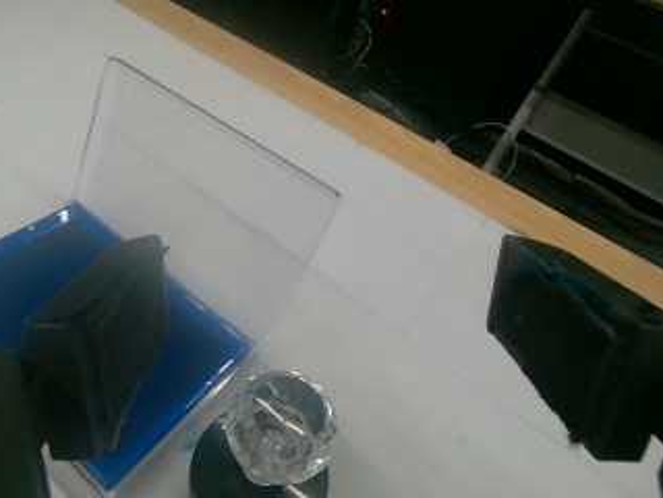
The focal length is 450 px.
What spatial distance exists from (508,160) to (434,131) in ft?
1.04

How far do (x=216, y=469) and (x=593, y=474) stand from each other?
0.615 ft

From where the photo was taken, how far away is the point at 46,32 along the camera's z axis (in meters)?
0.39

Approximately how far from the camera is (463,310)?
0.939ft

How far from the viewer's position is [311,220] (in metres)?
0.19

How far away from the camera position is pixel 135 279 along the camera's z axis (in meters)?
0.08

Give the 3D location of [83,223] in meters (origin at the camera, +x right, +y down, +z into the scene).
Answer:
(-0.134, -0.014, 0.233)

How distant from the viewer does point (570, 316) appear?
7.9 cm

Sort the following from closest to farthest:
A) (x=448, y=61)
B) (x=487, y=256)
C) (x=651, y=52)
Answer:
1. (x=487, y=256)
2. (x=651, y=52)
3. (x=448, y=61)

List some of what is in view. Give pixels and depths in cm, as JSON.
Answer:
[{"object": "stamp", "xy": [280, 434], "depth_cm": 13.4}]

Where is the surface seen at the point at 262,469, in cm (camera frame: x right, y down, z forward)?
(-2.1, 6.6, 13.3)

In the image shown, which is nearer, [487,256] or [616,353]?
[616,353]

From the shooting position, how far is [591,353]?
0.245 feet

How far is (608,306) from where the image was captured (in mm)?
74

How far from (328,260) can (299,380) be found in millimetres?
146

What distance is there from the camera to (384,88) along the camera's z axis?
1980 mm

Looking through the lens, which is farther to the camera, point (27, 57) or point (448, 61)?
point (448, 61)

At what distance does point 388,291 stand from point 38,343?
233 mm
